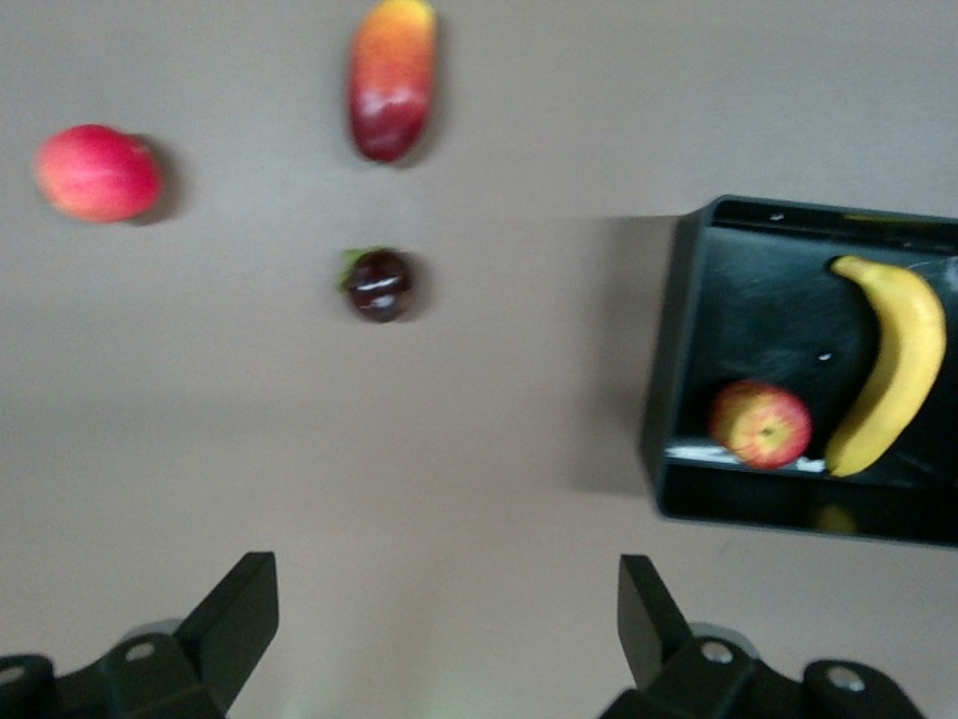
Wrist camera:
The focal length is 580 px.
Query: Pushing the banana at (906, 306) leftward: does that bring it nearer the image centre?
a: no
b: yes
Result: b
Query: Which direction, left or right from the camera's perspective, does the small dark fruit at (377, 283) travel if someone pushes it directly away from the red apple at (759, 420)?
a: right
b: left
Result: b
Query: For someone standing behind the camera and facing the same way, is the banana at (906, 306) to their right or left of the small dark fruit at (377, 283)?
a: left
b: right
Result: b
Query: Suppose a haze effect is added that grows stronger toward the top of the picture; which of the red apple at (759, 420) or the small dark fruit at (377, 283) looks hazier?
a: the red apple
b: the small dark fruit
Result: b
Query: Which vertical edge of the picture, right or left, is nearest to the red apple at (759, 420)?
a: right
b: left
Result: a
